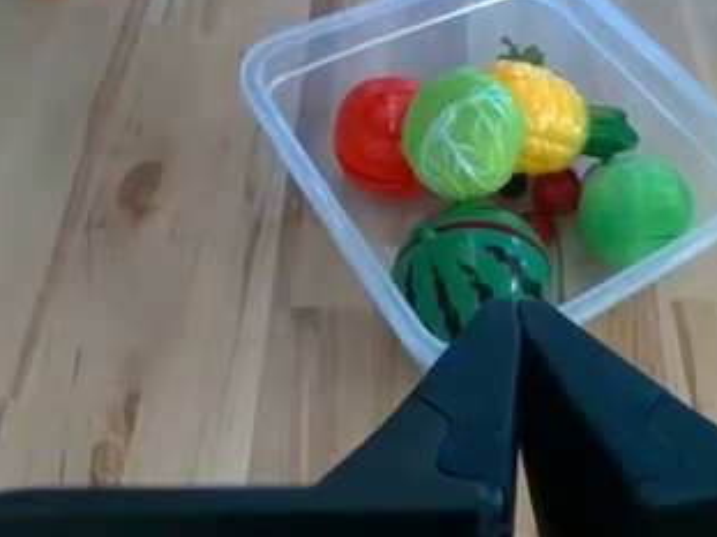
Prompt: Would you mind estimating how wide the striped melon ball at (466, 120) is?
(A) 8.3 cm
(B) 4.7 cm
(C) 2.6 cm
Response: B

